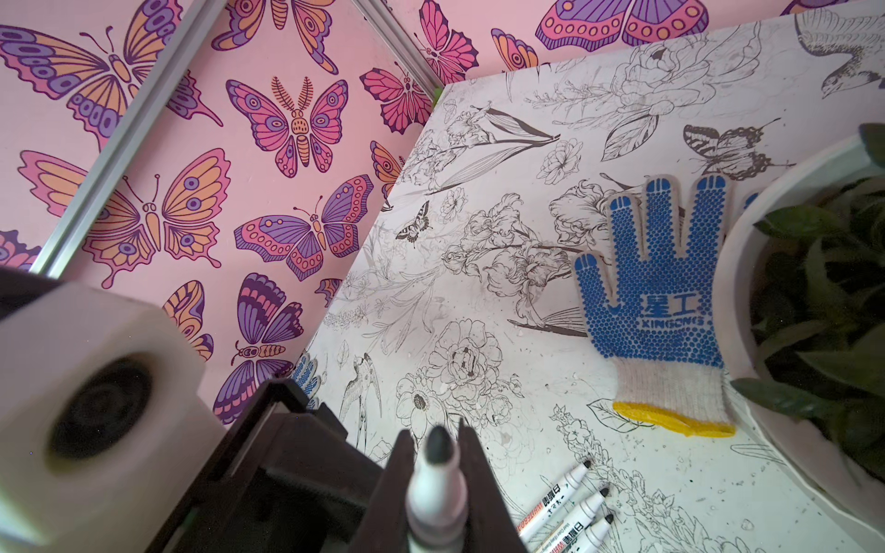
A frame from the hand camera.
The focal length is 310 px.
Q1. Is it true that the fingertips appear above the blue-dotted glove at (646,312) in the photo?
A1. Nope.

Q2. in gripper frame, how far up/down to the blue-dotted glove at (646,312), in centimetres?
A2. Down: 7.2 centimeters.

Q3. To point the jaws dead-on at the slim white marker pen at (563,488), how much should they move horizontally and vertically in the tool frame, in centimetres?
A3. Right: 11.6 centimeters, down: 19.6 centimeters.

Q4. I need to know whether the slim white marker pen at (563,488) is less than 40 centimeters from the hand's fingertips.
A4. Yep.

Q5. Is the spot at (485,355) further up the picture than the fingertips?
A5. Yep.

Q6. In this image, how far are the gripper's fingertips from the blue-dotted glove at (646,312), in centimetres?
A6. 27.0 centimeters.

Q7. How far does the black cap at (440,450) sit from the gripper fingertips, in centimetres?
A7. 1.7 centimeters.

